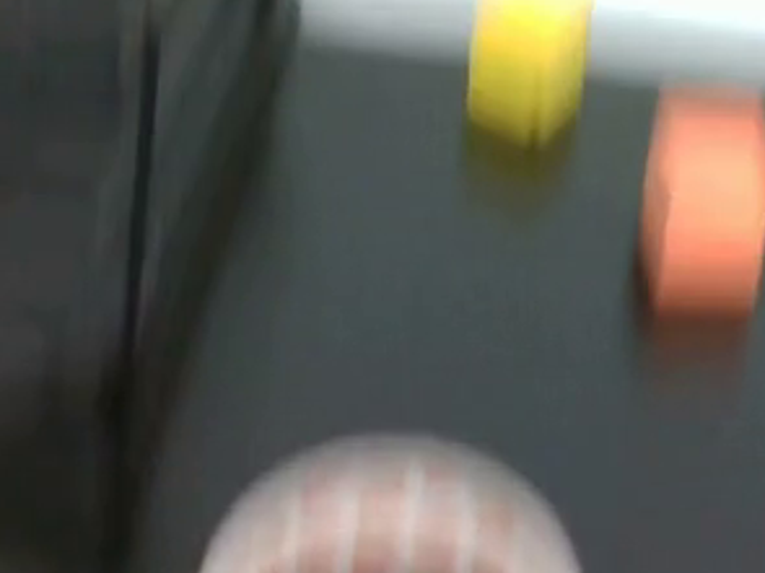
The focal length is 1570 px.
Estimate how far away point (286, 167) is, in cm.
61.1
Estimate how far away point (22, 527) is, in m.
0.441
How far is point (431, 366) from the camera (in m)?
0.529
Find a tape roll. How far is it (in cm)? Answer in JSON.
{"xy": [400, 519], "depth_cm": 45.5}
